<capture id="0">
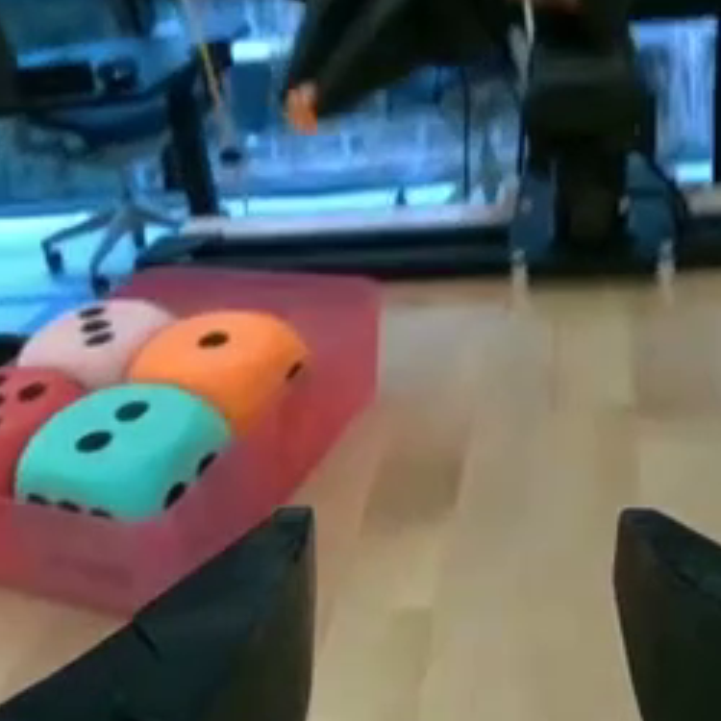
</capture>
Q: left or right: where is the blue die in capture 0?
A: Left
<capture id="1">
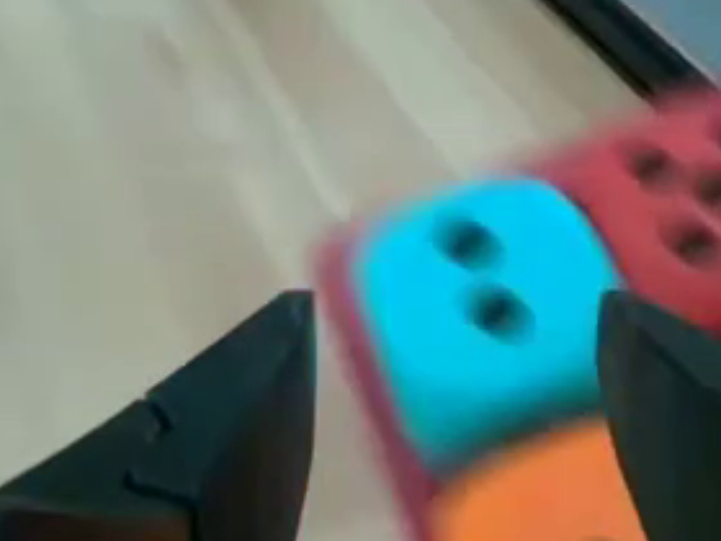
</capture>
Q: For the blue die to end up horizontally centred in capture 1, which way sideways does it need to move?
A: Left
